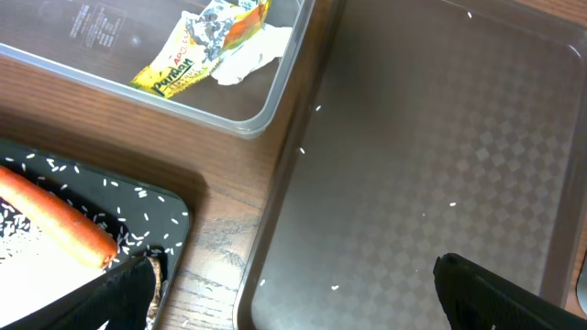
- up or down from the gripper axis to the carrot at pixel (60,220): down
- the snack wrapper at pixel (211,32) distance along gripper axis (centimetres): 20.8
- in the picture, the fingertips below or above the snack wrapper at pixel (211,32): below
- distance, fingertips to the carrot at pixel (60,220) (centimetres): 24.7
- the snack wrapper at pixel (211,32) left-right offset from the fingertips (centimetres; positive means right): -7.2
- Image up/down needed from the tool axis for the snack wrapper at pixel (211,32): up
